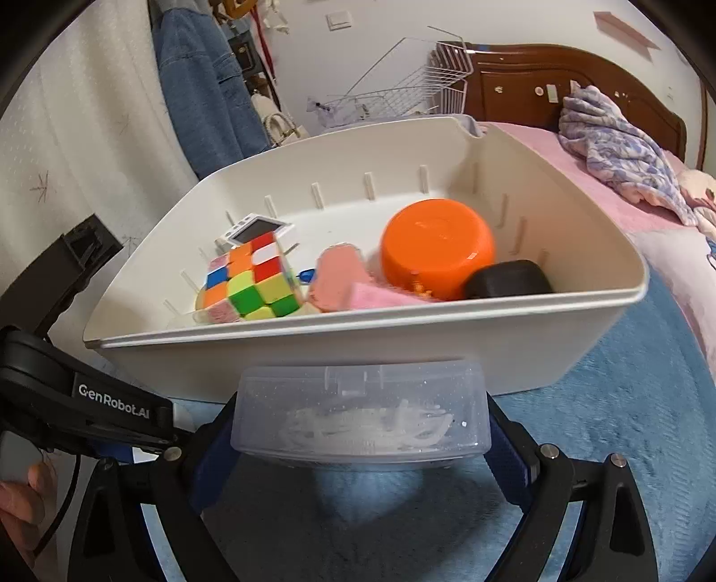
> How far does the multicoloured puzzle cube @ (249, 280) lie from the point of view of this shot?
0.148 m
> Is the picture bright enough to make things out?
Yes, the scene is lit well enough to make out the main objects clearly.
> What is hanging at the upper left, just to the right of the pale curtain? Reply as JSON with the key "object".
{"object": "blue denim garment"}
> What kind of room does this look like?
It looks like a bedroom, with a bed and a wooden headboard in the background.
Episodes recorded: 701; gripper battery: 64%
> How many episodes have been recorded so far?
701 episodes
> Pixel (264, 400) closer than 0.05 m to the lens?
no
